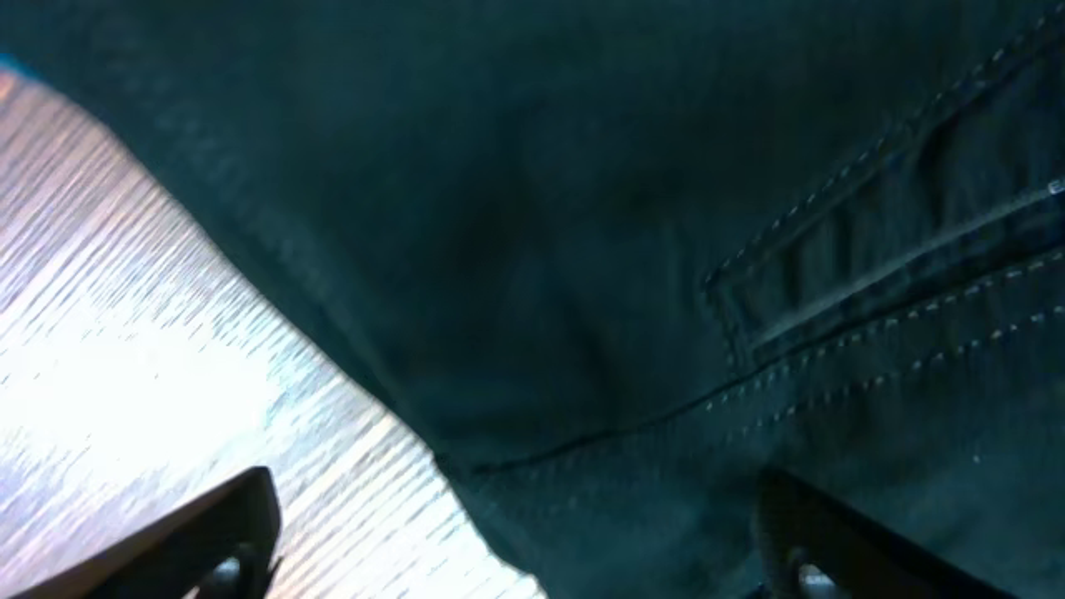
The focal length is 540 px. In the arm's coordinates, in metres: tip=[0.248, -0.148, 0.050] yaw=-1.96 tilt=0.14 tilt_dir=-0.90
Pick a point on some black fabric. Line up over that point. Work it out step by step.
Black fabric: at (653, 230)
Where the gripper would land: (516, 388)
Gap right in the image: about 0.033 m
Gap up in the image: about 0.039 m
Image right, in the arm's axes = (cos(yaw), sin(yaw)) = (cos(-1.96), sin(-1.96)) = (-0.379, -0.925)
Image up, in the arm's axes = (-sin(yaw), cos(yaw)) = (0.925, -0.379)
Move = gap right * image right + gap up * image up = 0.033 * (-0.379, -0.925) + 0.039 * (0.925, -0.379) = (0.024, -0.045) m
Goal = tip + move = (0.248, -0.148) + (0.024, -0.045) = (0.272, -0.193) m
Length of the move = sqrt(0.024^2 + (-0.045)^2) = 0.051 m
Lined up already (within 0.02 m)? 0.051 >= 0.02, so no
